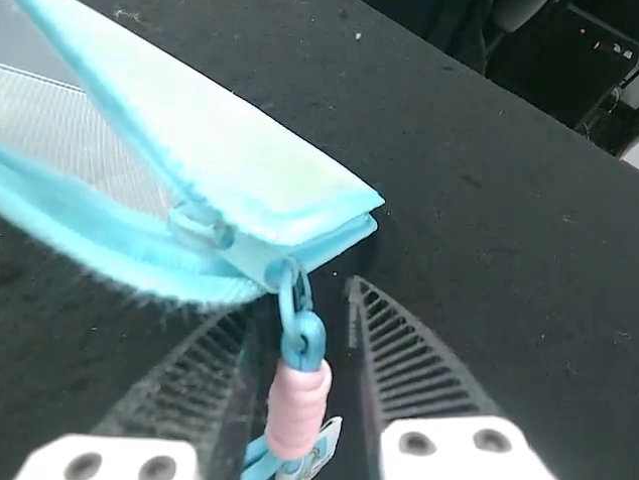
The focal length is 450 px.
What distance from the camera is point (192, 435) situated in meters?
0.086

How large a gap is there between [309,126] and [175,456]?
0.827 feet

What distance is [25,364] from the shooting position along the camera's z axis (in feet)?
0.611

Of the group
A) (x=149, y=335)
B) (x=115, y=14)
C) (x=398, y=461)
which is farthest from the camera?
(x=115, y=14)

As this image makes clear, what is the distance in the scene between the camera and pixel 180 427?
0.287ft

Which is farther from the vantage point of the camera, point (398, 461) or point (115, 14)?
point (115, 14)

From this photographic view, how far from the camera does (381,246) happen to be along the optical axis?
0.261m

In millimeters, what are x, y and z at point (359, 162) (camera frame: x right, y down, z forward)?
(26, -50, 295)

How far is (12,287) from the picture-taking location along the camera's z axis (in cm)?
20.2

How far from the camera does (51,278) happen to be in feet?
0.684

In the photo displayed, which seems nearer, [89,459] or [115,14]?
[89,459]

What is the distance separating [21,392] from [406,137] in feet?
0.860

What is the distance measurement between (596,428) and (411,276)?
0.392 feet

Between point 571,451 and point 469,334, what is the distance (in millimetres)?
72

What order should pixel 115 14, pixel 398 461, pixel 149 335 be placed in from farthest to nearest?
pixel 115 14 > pixel 149 335 > pixel 398 461

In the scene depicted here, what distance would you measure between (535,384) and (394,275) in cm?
9.1

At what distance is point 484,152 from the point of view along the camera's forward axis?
0.331 meters

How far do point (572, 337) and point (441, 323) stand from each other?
81 millimetres

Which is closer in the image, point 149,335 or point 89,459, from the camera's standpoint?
point 89,459

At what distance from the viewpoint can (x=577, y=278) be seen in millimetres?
283

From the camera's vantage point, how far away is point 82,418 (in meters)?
0.180

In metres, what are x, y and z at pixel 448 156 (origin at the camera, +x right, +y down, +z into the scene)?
(0.091, -0.059, 0.319)

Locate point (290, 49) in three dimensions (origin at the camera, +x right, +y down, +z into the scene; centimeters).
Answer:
(-2.2, -14.4, 34.6)
